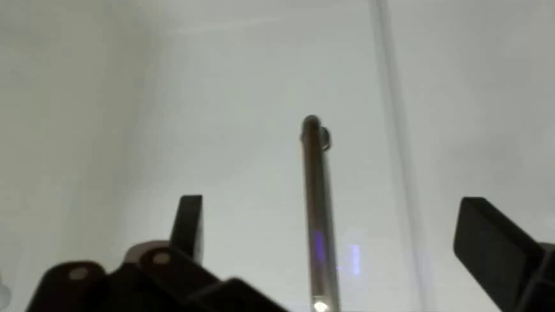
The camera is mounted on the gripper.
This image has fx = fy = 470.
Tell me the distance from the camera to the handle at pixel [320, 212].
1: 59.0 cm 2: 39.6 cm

2: 39.6 cm

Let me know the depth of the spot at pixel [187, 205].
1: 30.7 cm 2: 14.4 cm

2: 14.4 cm

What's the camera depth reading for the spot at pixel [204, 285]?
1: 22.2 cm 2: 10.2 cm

2: 10.2 cm

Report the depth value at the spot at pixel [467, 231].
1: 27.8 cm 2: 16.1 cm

2: 16.1 cm

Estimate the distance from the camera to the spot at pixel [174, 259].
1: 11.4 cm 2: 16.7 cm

1: 11.4 cm

